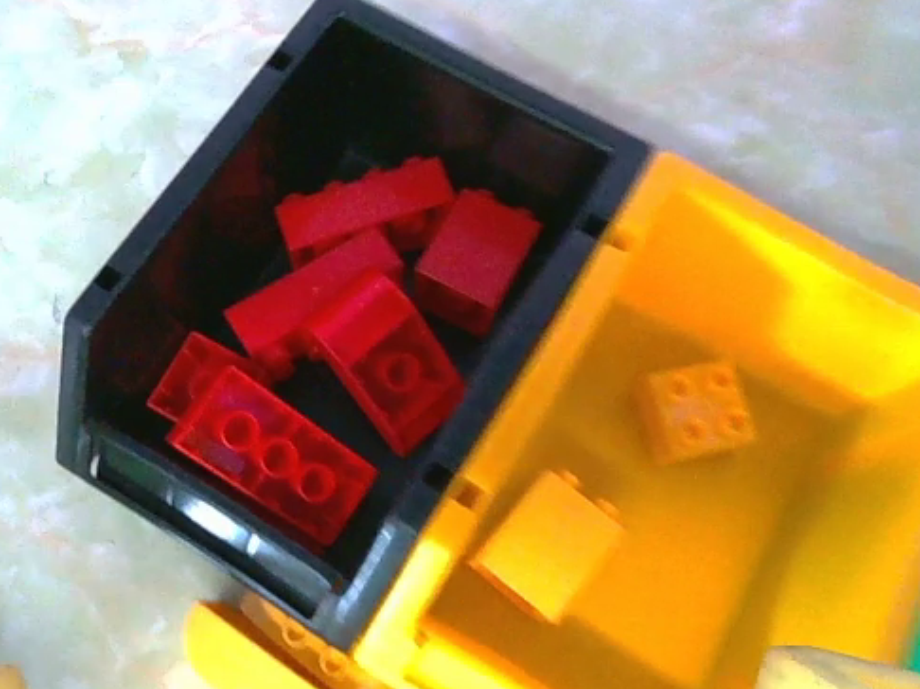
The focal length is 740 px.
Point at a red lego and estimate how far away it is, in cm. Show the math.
Position in the image: (468, 269)
Opposite edges: (443, 316), (500, 205)
Apparent size = √((500 - 443)² + (316 - 205)²) = 125 px
Actual size ≈ 4.6 cm
Distance from the camera = focal length × actual size / apparent size = 740 × 4.6 / 125 = 27.2 cm
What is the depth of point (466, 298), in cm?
26.3
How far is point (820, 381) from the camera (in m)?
0.26
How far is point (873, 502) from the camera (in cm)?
22.3
